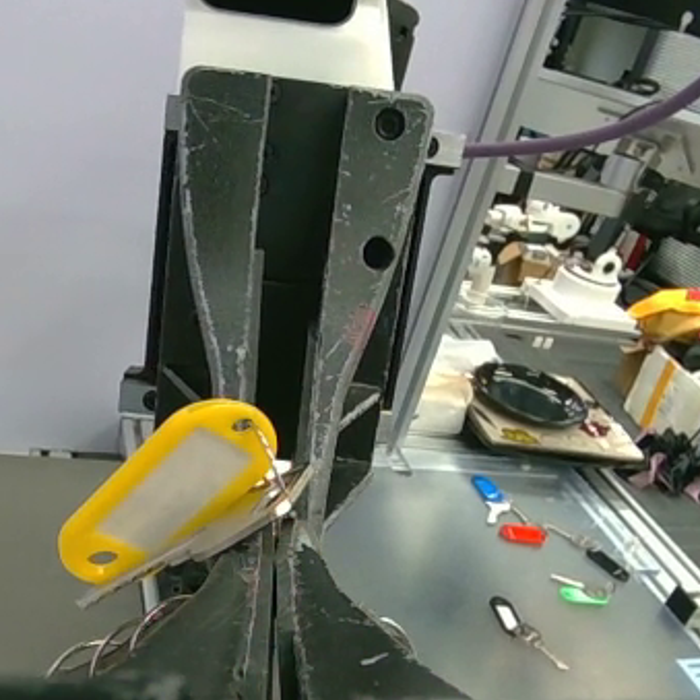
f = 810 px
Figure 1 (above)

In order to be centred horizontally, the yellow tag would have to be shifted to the right.
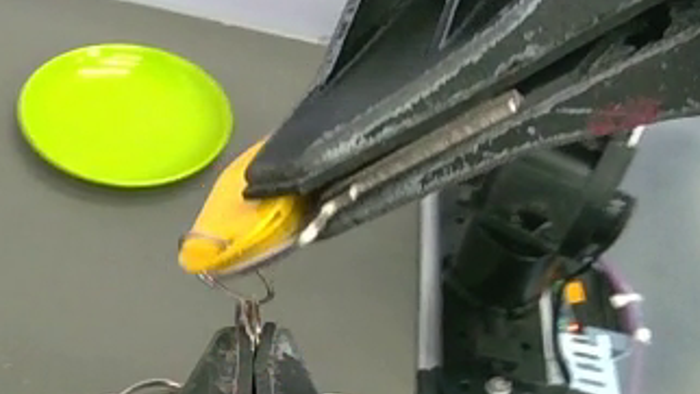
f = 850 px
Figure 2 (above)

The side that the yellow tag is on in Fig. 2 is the left.
